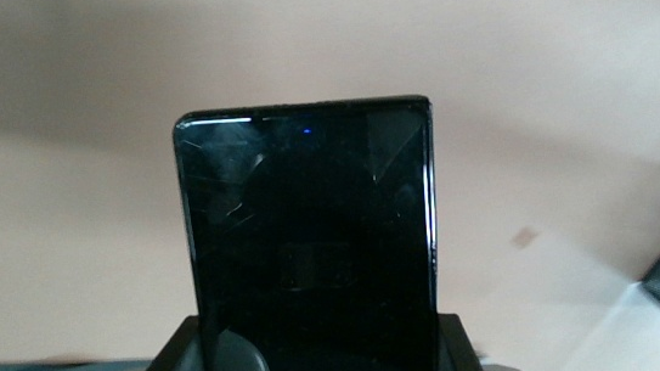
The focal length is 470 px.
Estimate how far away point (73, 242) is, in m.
0.314
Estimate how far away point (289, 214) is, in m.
0.133
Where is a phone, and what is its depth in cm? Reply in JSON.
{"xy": [308, 198], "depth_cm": 13.3}
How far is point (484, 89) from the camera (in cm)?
37.8
